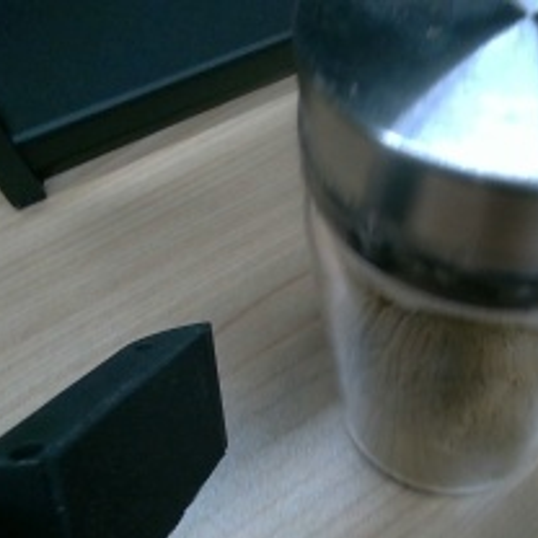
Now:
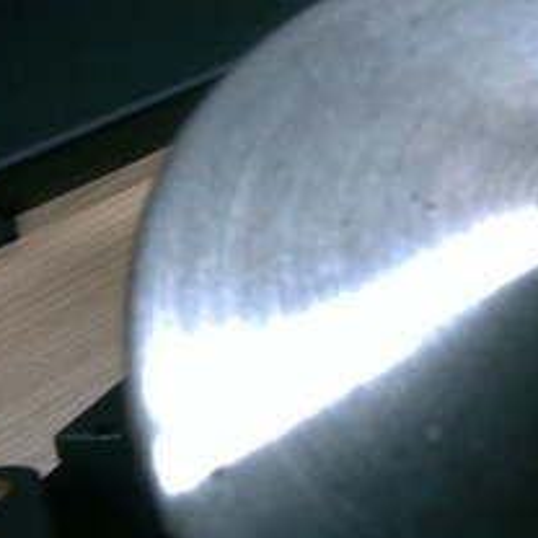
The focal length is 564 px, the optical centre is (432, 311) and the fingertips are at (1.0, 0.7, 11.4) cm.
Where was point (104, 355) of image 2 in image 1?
[133, 284]
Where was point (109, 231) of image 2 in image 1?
[128, 191]
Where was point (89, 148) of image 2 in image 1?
[112, 123]
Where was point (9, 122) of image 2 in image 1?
[41, 101]
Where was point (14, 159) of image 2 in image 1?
[49, 126]
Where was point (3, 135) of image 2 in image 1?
[38, 110]
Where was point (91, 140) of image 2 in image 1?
[115, 116]
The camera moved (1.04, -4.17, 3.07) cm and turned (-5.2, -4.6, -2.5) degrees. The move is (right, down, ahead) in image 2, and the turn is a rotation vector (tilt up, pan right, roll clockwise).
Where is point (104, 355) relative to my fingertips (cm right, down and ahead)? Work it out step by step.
Same point in image 1: (133, 284)
Lens distortion: small
Without the rotation = (133, 284) rotated by (5.2, 4.6, 2.5) degrees = (189, 223)
Parallax in y = 223 - 355 = -132 px
Pixels from centre = 223 - 311 = -88 px
Depth = (focal length * move down - pixels from centre * move ahead) / parallax = (564 * (-4.17) - (-88) * 3.07) / (-132) = (-2351.88 - (-270.16)) / (-132) = -2081.72 / (-132) = 15.8 cm
Right of the camera = (x - centre x) * depth / focal length = (104 - 432) * 15.8 / 564 = -9.2 cm
Down from the camera = (y - centre y) * depth / focal length = (355 - 311) * 15.8 / 564 = 1.2 cm
From the fingertips = (right, down, depth) - fingertips = (-9.2, 1.2, 15.8) - (1.0, 0.7, 11.4) = (-10.2, 0.5, 4.4) cm
Between the fingers? no
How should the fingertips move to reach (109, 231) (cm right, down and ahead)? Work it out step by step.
Same point in image 1: (128, 191)
Lens distortion: small
Without the rotation = (128, 191) rotated by (5.2, 4.6, 2.5) degrees = (184, 130)
Parallax in y = 130 - 231 = -101 px
Pixels from centre = 130 - 311 = -181 px
Depth = (focal length * move down - pixels from centre * move ahead) / parallax = (564 * (-4.17) - (-181) * 3.07) / (-101) = (-2351.88 - (-555.67)) / (-101) = -1796.21 / (-101) = 17.8 cm
Right of the camera = (x - centre x) * depth / focal length = (109 - 432) * 17.8 / 564 = -10.2 cm
Down from the camera = (y - centre y) * depth / focal length = (231 - 311) * 17.8 / 564 = -2.5 cm
From the fingertips = (right, down, depth) - fingertips = (-10.2, -2.5, 17.8) - (1.0, 0.7, 11.4) = (-11.2, -3.2, 6.4) cm
Between the fingers? no
